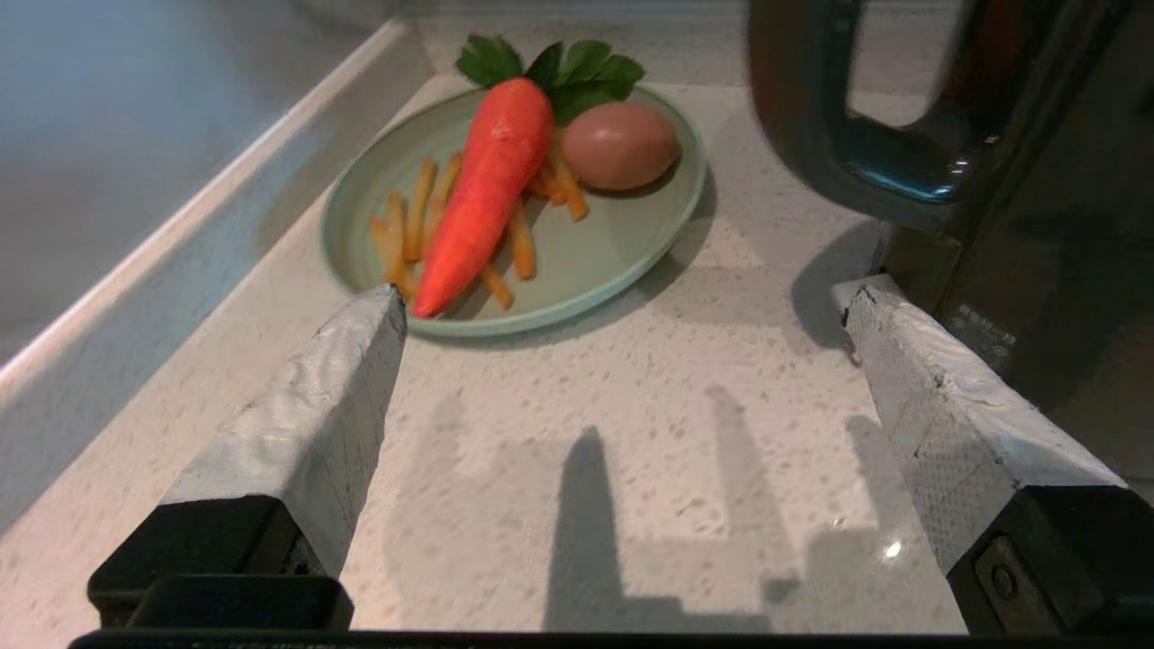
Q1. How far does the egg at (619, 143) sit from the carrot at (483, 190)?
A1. 7.3 cm

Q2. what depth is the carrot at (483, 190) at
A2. 28.1 cm

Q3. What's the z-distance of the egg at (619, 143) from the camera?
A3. 29.5 cm

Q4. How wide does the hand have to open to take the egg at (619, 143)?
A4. 5.9 cm

